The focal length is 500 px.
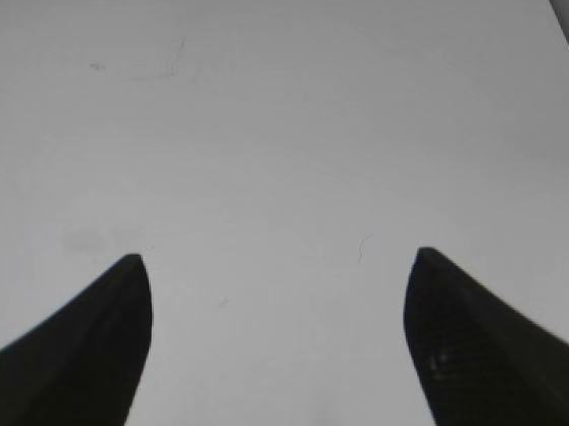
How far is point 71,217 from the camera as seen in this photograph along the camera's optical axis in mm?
339

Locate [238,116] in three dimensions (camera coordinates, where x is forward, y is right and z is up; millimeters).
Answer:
(384, -36, 75)

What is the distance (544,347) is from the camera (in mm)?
80

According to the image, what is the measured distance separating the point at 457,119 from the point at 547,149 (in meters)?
0.069

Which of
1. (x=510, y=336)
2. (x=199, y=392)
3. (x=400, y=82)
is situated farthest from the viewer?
(x=400, y=82)

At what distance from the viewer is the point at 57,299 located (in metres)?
0.313

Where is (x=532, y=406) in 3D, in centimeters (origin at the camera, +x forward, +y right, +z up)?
(7.1, 3.4, -2.6)

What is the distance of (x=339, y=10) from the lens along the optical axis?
0.445 metres

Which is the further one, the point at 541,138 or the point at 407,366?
the point at 541,138

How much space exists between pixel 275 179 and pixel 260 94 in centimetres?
8.1

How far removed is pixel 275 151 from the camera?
370 mm

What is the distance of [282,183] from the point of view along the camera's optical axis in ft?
1.173

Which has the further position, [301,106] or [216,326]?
[301,106]

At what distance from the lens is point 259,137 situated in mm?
376

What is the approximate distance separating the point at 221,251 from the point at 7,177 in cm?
16.1

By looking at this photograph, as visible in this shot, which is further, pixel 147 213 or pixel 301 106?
pixel 301 106

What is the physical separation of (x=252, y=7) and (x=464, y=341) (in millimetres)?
412

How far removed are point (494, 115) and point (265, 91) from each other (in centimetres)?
18.2

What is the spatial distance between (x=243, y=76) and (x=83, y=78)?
0.415 feet

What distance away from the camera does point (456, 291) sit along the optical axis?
3.87 inches

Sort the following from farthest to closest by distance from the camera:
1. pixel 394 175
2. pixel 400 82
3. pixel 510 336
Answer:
pixel 400 82
pixel 394 175
pixel 510 336

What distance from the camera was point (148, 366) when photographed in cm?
29.6

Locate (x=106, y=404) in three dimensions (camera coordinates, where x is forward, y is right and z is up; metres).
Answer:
(0.095, -0.033, -0.035)
